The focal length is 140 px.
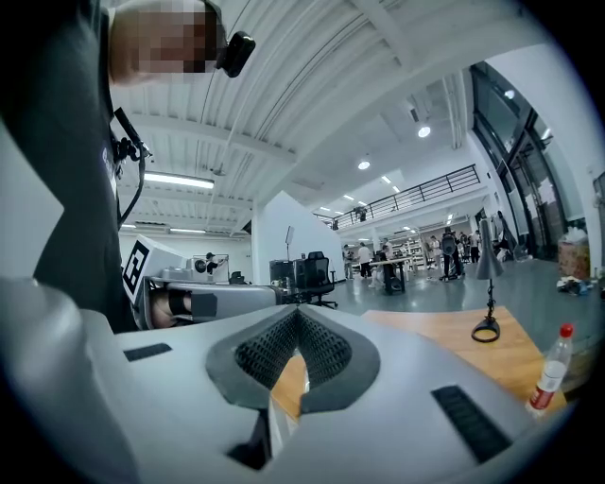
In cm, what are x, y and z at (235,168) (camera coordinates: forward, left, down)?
(221.1, 112.6, -121.1)

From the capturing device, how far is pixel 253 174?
8.007 ft

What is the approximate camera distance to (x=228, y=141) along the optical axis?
1.406m

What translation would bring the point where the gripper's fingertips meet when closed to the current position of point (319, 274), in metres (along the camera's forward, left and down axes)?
(2.840, -0.415, 0.715)

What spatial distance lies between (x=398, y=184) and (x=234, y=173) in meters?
5.823

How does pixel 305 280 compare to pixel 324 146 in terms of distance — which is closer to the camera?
pixel 324 146

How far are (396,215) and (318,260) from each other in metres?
4.139

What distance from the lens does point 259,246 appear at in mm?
3289

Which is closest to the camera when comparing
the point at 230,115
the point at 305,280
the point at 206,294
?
the point at 206,294

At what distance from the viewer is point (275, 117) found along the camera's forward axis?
142.3 cm

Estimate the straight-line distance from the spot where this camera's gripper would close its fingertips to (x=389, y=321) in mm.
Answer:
1032

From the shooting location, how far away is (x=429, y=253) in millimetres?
4014

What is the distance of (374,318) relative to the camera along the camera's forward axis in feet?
2.924

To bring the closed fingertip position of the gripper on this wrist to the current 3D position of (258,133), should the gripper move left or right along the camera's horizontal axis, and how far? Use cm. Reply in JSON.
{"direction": "left", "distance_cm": 55.6}

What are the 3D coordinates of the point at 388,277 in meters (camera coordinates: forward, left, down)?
(2.865, -1.996, 0.885)

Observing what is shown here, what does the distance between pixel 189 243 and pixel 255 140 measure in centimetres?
382.6

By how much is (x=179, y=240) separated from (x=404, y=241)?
7.802m

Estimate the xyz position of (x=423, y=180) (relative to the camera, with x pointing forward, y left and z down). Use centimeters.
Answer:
(414.8, -457.9, -218.6)

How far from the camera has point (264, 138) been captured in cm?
171.3

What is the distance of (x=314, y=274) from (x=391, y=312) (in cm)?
208.7

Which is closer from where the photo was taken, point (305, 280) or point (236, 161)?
point (236, 161)

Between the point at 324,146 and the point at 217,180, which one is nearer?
the point at 324,146

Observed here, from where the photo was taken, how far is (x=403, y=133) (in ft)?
10.448

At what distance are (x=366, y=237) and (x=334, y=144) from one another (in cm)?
470.3

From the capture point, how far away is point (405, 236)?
4.781m

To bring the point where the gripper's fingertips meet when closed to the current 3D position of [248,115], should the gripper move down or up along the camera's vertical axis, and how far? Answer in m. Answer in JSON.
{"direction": "up", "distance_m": 1.499}

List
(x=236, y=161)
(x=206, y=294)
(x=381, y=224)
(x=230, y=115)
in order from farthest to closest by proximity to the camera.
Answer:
(x=381, y=224) → (x=236, y=161) → (x=230, y=115) → (x=206, y=294)
